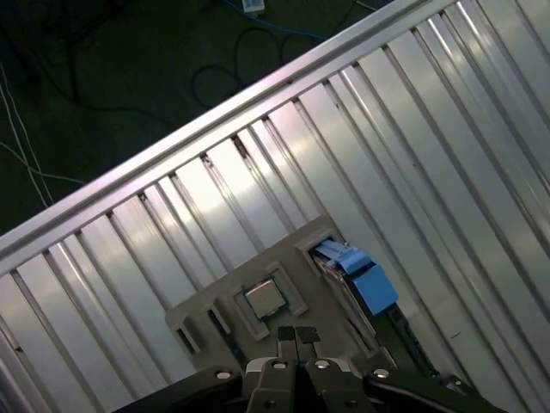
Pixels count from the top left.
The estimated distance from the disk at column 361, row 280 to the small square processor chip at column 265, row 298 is 15.7 centimeters.
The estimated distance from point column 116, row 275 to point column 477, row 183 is 41.8 centimeters.
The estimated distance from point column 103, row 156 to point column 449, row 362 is 118.1 centimeters.
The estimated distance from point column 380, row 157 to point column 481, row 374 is 27.2 centimeters.
